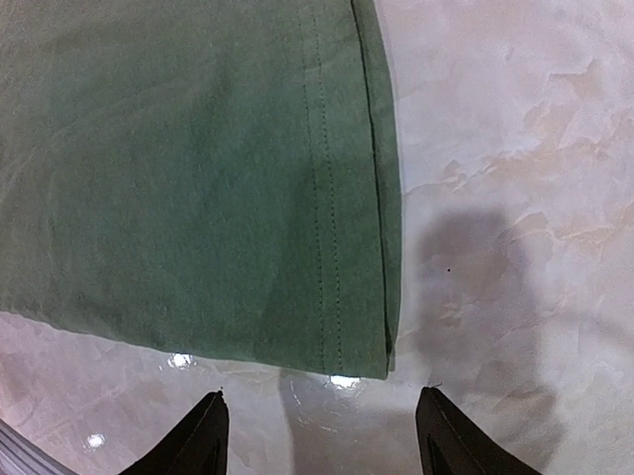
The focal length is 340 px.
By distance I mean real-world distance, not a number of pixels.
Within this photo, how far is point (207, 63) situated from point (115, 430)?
21.8 cm

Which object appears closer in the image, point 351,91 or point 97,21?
point 351,91

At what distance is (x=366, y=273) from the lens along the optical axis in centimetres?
11.9

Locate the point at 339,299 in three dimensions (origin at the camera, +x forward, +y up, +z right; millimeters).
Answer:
(121, -23, 7)

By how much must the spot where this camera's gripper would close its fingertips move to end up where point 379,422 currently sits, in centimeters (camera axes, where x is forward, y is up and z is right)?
(2.9, -2.3, 2.4)

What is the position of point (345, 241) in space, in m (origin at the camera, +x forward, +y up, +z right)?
(0.119, -0.002, 0.009)

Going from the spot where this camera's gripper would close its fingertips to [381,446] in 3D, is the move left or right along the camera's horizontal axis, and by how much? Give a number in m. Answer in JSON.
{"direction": "right", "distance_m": 0.026}

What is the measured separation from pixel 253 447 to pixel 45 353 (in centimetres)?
17.0

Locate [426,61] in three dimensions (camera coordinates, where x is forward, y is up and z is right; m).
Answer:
(0.108, 0.064, 0.039)

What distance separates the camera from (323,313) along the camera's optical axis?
0.123 m

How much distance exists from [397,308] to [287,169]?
0.064 m

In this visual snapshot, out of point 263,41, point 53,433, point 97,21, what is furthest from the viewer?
point 53,433

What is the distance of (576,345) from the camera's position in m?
0.101

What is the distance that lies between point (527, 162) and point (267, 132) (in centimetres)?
9.7

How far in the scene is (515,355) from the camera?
10.8 cm

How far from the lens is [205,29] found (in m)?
0.127

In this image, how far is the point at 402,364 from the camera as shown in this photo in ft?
0.389

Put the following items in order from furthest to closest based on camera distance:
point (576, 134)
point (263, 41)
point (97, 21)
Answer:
point (97, 21) > point (263, 41) > point (576, 134)

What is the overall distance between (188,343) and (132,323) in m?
0.036

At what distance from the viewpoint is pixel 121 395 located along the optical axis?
0.518 ft

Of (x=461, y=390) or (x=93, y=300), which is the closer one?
(x=461, y=390)

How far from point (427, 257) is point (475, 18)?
9.4cm

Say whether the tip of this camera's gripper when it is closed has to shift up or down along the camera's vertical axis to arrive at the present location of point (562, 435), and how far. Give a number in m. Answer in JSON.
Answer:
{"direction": "down", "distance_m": 0.035}

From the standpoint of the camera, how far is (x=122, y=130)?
0.141 meters

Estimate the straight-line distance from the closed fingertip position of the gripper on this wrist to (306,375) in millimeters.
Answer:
35

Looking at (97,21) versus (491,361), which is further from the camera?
(97,21)

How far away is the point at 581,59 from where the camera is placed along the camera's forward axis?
0.301ft
